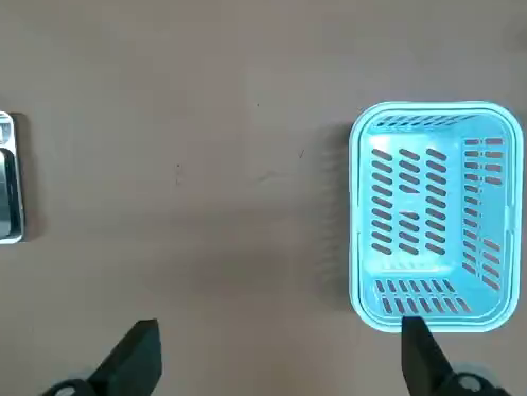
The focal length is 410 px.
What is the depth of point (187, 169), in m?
0.639
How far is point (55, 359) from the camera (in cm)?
66.9
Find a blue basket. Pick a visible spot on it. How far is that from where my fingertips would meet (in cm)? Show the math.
Where the fingertips would meet: at (284, 321), depth ≈ 15.6 cm
Blue basket: at (436, 167), depth ≈ 62.6 cm
Ahead = object depth − fingertip depth = 62.6 − 15.6 = 47.0 cm
Right of the fingertips ≈ 20.6 cm
Down from the fingertips ≈ -7.0 cm
Total distance = √(ahead² + right² + down²) = √(47.0² + 20.6² + (-7.0)²) = 51.8 cm
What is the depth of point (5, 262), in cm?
65.8
